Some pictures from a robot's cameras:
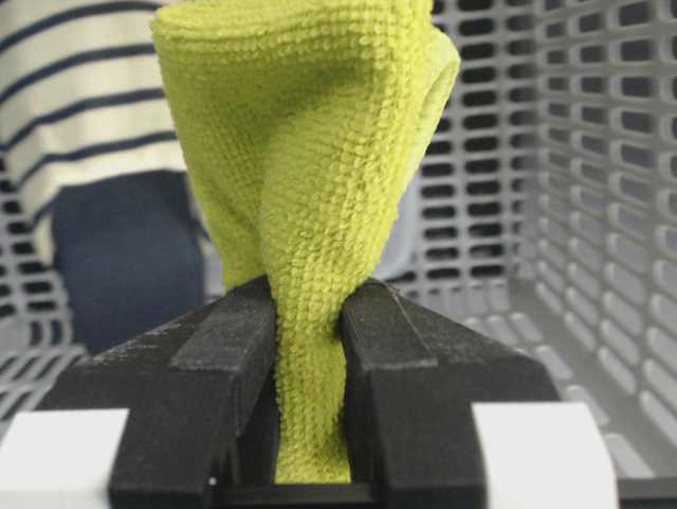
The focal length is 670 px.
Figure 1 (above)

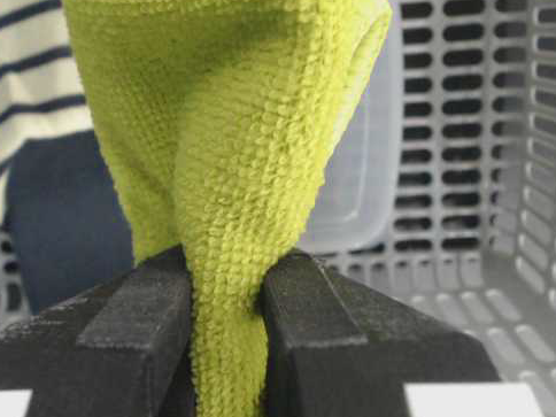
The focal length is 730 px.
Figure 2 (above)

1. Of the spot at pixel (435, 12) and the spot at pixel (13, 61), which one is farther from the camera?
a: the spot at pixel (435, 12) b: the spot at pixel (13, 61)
a
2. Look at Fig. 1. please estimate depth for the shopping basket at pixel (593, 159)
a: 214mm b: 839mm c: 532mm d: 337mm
d
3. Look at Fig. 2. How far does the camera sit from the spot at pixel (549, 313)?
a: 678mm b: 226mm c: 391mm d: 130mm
c
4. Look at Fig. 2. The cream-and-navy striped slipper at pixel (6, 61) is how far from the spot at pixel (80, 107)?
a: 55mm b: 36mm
b
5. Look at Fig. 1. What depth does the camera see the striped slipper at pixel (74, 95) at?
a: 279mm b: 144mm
a
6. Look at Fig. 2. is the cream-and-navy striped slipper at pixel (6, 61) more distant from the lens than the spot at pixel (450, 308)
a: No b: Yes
a
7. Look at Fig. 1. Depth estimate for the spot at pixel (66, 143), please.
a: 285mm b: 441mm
a
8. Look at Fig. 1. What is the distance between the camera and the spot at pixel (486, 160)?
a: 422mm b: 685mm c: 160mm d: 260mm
a
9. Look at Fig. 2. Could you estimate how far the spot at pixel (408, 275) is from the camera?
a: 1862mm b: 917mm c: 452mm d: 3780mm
c
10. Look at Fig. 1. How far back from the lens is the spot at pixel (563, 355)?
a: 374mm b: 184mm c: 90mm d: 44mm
a
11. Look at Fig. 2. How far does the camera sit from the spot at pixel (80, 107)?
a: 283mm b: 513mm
a
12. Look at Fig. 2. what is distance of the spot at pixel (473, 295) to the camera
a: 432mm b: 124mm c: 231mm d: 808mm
a
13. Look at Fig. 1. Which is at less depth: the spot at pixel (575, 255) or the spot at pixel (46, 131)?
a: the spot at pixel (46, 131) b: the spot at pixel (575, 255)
a
